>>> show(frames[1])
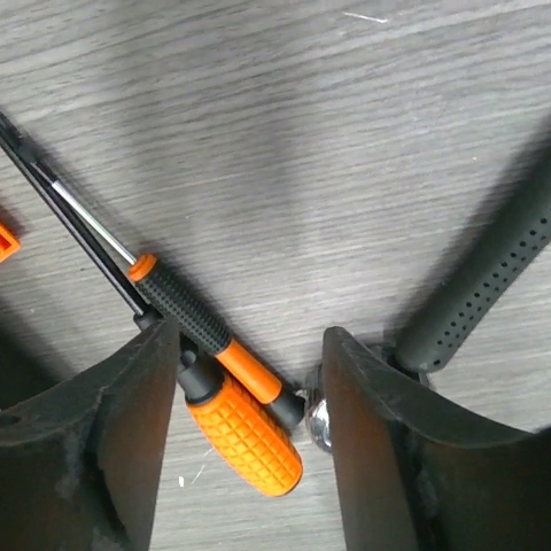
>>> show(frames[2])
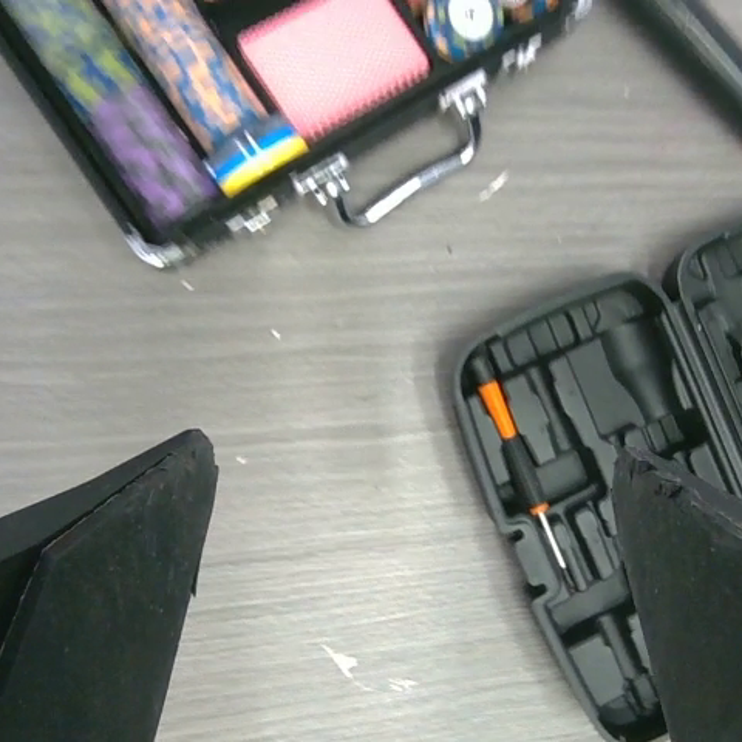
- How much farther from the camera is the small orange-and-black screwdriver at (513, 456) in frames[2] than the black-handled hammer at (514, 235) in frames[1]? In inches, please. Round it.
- 9 inches
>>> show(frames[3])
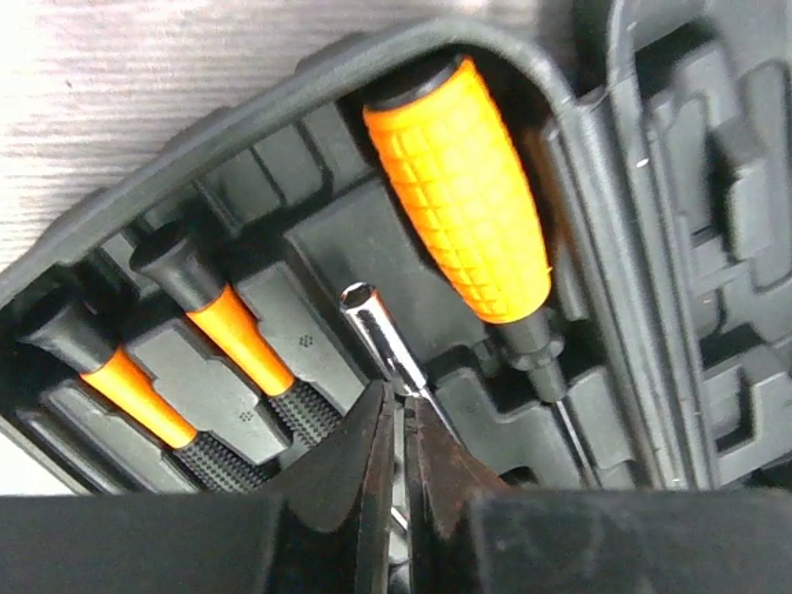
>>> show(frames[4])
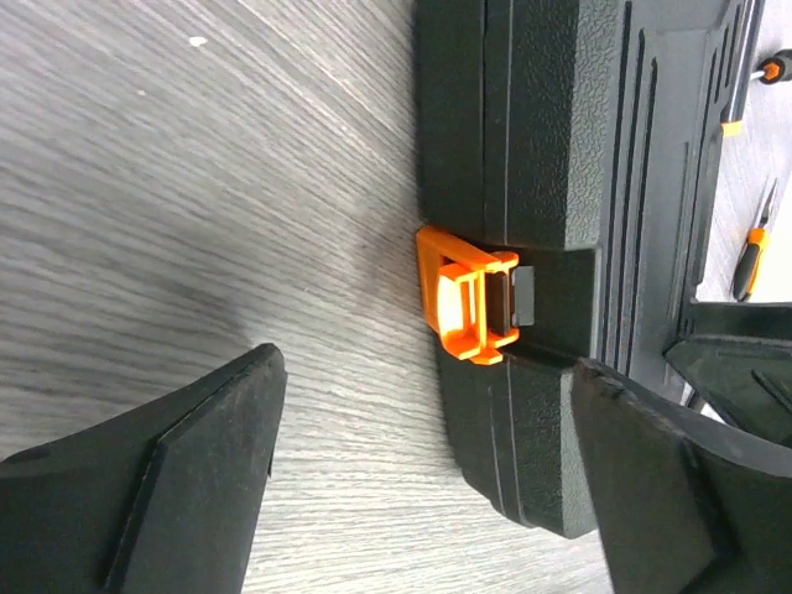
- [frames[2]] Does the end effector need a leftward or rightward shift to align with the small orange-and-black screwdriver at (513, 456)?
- Right
